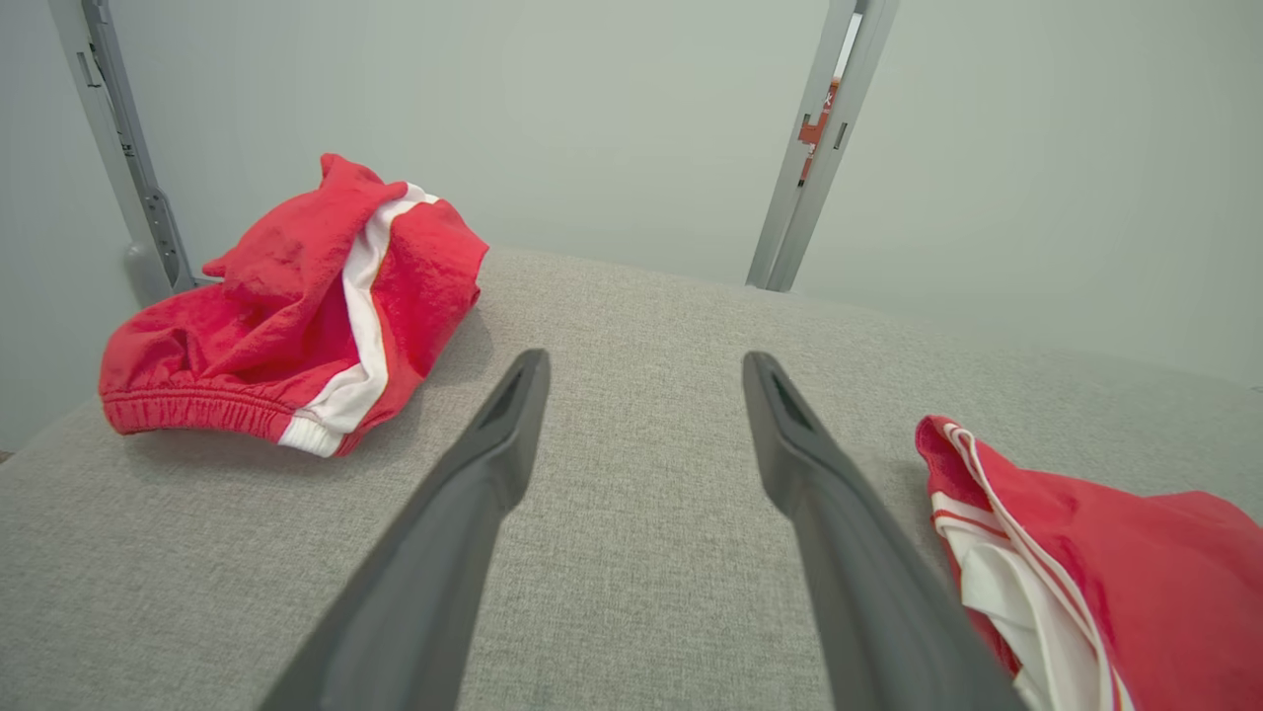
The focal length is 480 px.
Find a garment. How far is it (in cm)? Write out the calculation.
Position in the image: (287, 354)
Endpoints: (189, 428), (451, 207)
Size in pixels = sqrt((451 - 189)^2 + (428 - 207)^2) = 343 px
True size ≈ 16.0 cm
Distance = focal length * true size / size in pixels = 480 * 16.0 / 343 = 22.4 cm
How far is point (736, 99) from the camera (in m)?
0.64
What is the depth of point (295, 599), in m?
0.17
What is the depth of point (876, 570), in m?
0.06
